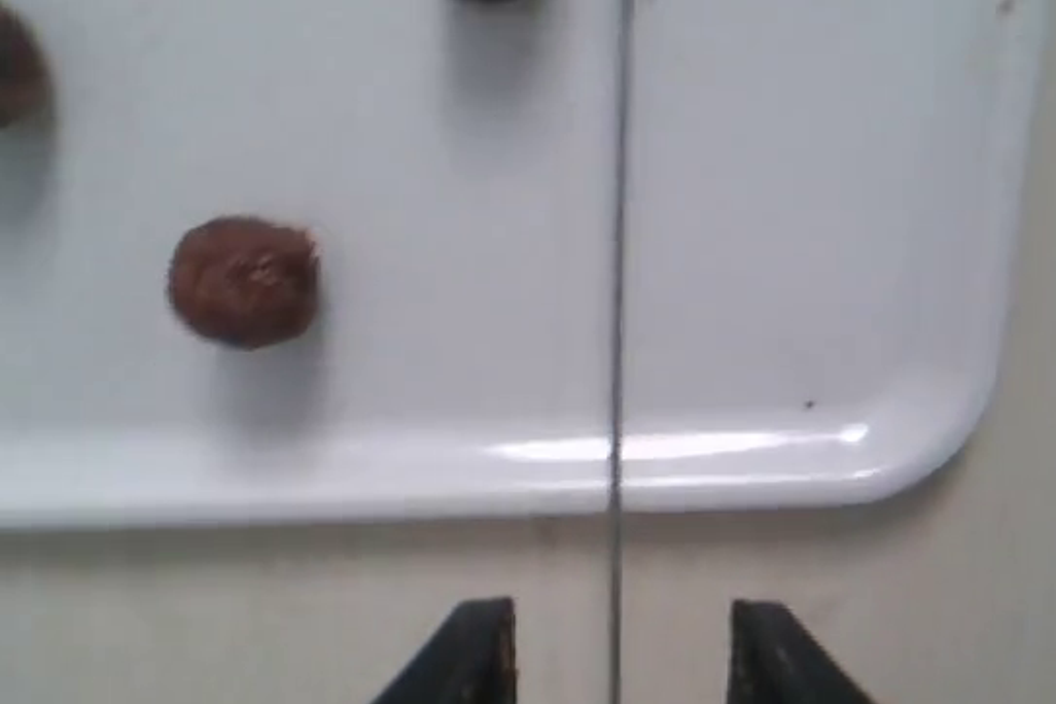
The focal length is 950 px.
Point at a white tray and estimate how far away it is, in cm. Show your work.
Location: (827, 168)
Opposite edges: (631, 243), (1010, 257)
Span in the image = sqrt((1010 - 631)^2 + (257 - 243)^2) = 379 px
True span ≈ 7.9 cm
Depth = focal length * true span / span in the image = 950 * 7.9 / 379 = 19.8 cm
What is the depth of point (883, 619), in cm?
23.1
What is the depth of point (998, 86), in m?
0.19
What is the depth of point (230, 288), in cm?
18.3
